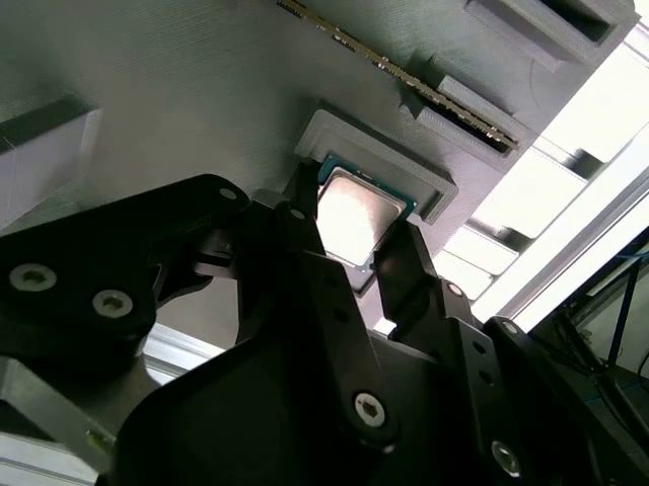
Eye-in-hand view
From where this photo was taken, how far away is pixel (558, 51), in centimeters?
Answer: 11.5 cm
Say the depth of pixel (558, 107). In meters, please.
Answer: 0.139 m
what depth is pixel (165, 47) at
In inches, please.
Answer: 5.2 in
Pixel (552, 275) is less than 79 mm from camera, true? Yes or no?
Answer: no
